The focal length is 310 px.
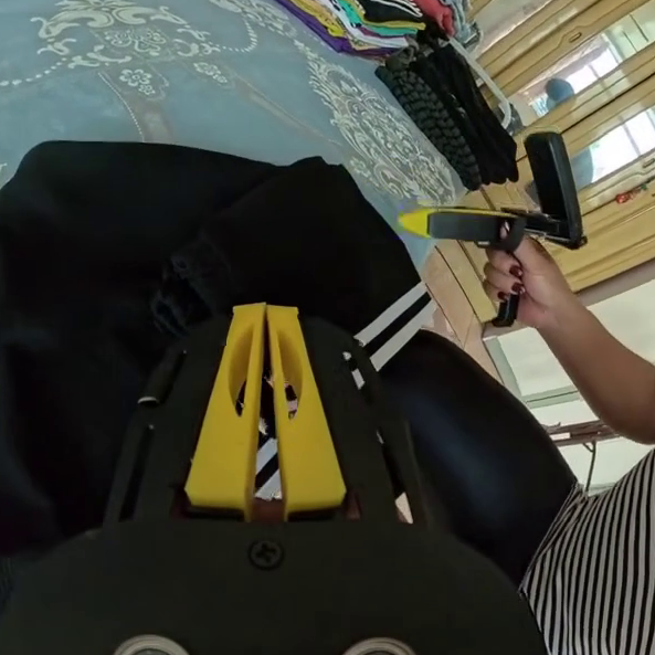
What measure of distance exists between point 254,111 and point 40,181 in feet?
0.834

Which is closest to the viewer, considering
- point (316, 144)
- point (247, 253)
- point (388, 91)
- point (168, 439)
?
point (168, 439)

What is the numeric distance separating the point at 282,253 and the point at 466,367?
0.808ft

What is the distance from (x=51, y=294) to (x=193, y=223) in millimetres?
105

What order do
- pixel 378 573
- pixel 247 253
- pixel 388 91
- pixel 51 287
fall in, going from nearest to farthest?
pixel 378 573, pixel 51 287, pixel 247 253, pixel 388 91

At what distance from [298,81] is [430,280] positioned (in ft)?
3.863

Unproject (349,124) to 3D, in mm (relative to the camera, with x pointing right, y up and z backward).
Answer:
(45, 306, -416)

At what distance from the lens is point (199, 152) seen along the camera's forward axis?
199mm

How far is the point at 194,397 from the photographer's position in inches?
3.10

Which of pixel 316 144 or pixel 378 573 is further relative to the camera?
pixel 316 144

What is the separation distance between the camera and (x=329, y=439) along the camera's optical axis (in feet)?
0.247

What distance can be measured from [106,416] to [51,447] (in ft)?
0.113

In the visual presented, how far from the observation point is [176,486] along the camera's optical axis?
58 millimetres

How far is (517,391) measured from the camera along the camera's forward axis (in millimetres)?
1706

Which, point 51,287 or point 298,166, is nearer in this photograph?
point 51,287

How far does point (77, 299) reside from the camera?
13.4cm

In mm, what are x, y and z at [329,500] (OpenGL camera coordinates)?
(2, -38, -63)

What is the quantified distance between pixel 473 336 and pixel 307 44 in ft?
4.875

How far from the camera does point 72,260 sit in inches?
5.34

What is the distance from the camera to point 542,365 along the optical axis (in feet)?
4.974

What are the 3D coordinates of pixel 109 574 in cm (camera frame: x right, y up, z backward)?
(-3.6, -4.5, -3.5)

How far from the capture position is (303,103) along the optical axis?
0.361 meters

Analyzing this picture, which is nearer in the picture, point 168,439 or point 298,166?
point 168,439
